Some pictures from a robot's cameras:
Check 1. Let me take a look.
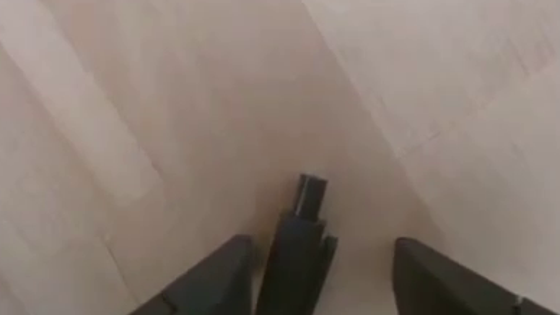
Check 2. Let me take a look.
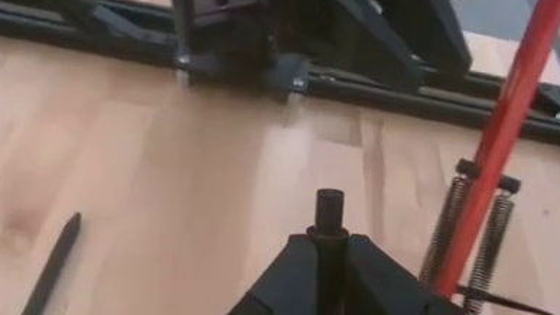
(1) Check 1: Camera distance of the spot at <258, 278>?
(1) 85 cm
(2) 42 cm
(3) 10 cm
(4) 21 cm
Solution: 3
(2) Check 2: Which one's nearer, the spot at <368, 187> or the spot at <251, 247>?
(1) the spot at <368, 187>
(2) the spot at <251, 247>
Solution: 2
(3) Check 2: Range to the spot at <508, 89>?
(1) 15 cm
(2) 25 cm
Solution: 2
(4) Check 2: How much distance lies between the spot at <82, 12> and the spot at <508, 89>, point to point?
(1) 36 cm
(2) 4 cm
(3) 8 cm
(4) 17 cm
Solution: 1
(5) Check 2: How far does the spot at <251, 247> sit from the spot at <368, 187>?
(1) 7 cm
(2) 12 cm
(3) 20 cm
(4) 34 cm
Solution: 2
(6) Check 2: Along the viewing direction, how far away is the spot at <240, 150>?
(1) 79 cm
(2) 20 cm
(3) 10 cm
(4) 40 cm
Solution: 4
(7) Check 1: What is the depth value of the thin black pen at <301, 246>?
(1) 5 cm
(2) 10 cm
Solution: 2
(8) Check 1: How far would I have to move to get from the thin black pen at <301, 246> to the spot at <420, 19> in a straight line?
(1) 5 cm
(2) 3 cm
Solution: 1
